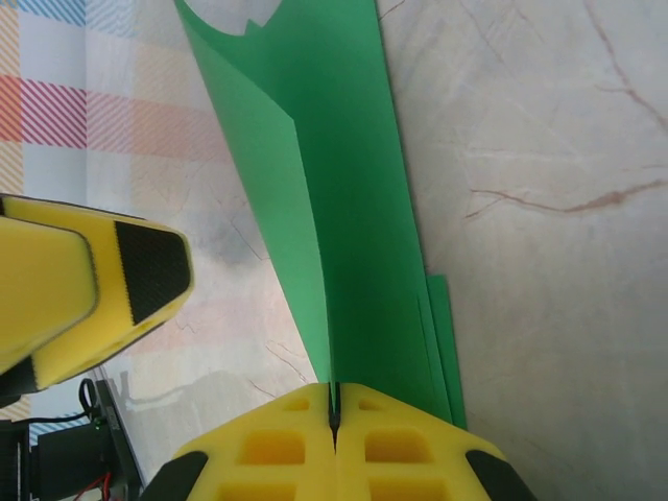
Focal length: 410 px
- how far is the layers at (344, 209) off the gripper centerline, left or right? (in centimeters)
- Right by 0.2 cm.
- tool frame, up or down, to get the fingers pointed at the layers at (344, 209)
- Up.
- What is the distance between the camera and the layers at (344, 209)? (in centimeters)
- Roughly 10.3 cm.
